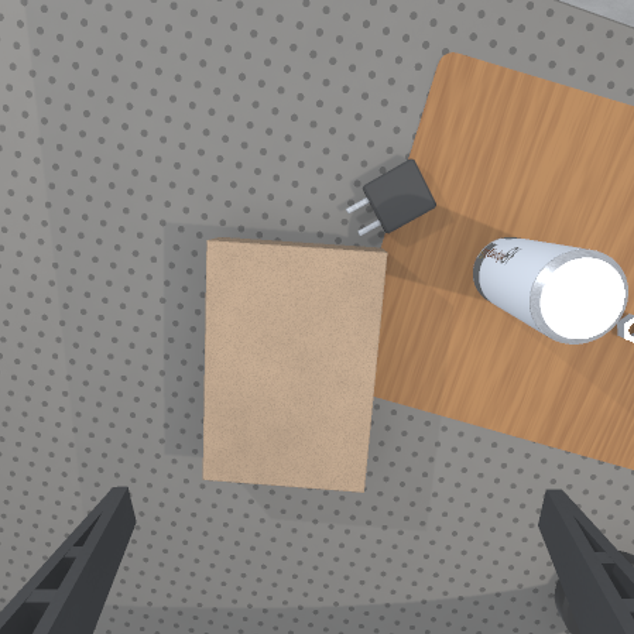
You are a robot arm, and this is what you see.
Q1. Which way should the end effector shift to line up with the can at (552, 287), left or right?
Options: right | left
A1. right

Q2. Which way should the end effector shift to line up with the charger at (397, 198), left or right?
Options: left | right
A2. right

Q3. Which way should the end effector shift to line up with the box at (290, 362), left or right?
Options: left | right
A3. left

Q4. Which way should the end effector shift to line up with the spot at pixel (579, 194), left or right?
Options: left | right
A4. right

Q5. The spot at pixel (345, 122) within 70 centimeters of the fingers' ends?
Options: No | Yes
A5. Yes

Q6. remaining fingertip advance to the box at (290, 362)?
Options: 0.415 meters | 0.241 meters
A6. 0.241 meters

